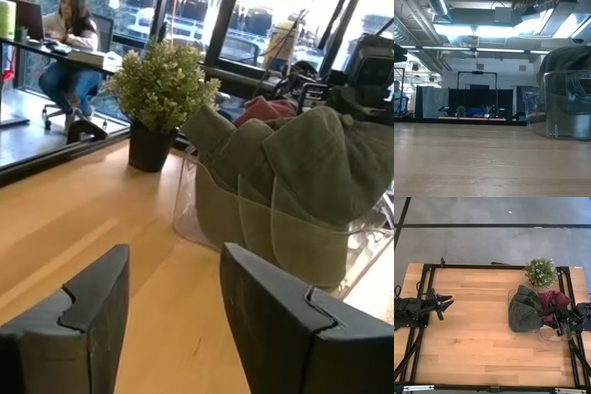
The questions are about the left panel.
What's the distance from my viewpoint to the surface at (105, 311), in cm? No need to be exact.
6cm
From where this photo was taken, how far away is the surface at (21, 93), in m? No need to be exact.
4.39m
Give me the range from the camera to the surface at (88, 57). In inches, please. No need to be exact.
91in
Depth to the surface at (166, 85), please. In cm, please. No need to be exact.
54cm
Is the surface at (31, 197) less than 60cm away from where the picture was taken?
Yes
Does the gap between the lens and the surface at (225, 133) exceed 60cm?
No
